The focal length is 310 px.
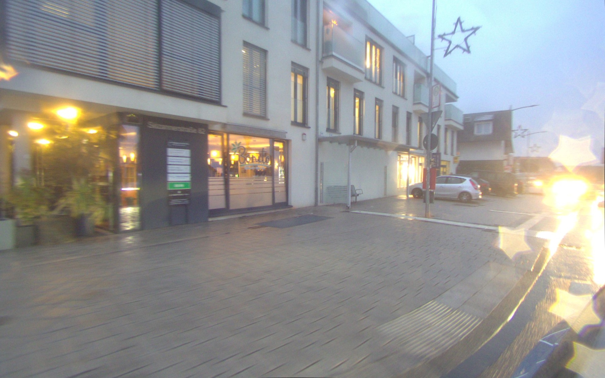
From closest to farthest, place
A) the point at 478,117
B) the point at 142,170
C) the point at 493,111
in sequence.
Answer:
the point at 142,170 < the point at 478,117 < the point at 493,111

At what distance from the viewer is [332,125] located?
15.2 meters

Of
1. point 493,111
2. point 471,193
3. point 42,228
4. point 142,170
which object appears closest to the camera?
point 42,228

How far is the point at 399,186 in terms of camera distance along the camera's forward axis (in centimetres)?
2122

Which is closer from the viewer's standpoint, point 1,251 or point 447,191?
point 1,251

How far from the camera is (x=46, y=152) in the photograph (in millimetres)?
7866

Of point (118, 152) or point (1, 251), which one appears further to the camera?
point (118, 152)

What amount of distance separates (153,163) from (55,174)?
2400mm

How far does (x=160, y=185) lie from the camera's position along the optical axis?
27.8ft

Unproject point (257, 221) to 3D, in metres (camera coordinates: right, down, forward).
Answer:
(-1.24, 1.06, 9.50)

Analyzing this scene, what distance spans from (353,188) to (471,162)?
31.6 metres

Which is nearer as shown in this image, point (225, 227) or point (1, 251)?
point (1, 251)

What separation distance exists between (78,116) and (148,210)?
127 inches

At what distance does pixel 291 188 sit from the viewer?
12755mm

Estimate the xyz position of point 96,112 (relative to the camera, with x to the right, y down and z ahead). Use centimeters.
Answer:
(-518, -179, 805)

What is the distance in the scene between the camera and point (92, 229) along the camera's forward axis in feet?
25.0

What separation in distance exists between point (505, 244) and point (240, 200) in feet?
25.3

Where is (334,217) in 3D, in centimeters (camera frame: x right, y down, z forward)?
(121, 101, 1042)

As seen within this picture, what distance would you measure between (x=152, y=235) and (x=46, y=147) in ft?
11.8

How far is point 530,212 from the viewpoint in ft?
43.5

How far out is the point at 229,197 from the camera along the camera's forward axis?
34.3ft

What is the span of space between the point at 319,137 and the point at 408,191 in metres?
7.87

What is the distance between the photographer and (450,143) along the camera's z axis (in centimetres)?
3106
